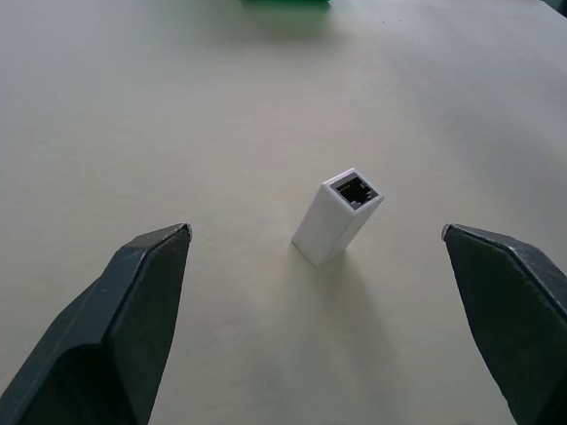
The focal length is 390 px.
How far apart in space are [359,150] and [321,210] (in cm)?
8.6

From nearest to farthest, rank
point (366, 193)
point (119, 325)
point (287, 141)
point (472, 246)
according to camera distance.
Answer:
point (119, 325) → point (472, 246) → point (366, 193) → point (287, 141)

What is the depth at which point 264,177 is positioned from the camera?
0.18 m

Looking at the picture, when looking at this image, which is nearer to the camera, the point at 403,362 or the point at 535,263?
the point at 535,263

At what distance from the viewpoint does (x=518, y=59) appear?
38.3cm

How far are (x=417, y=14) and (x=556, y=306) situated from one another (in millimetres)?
391

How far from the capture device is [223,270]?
0.14 m

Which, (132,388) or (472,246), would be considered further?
(472,246)

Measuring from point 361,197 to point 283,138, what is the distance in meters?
0.07

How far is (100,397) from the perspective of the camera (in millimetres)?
63

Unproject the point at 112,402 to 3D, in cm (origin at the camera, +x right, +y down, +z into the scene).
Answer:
(-2.9, 3.2, 6.4)

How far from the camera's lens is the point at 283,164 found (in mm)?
189

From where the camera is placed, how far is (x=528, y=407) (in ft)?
0.23

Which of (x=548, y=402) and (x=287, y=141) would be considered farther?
(x=287, y=141)

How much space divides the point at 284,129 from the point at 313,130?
17 mm

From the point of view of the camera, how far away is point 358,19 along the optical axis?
324 millimetres

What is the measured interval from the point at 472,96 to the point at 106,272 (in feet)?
1.02

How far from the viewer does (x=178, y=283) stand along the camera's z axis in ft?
0.31

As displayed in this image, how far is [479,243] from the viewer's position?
0.09 metres

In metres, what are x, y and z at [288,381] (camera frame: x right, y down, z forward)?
(0.002, 0.056, 0.126)

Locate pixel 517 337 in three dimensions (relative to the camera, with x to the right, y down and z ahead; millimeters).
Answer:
(45, 24, 72)

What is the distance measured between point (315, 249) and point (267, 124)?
3.22 inches

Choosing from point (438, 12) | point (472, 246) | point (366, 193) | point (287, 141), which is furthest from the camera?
point (438, 12)
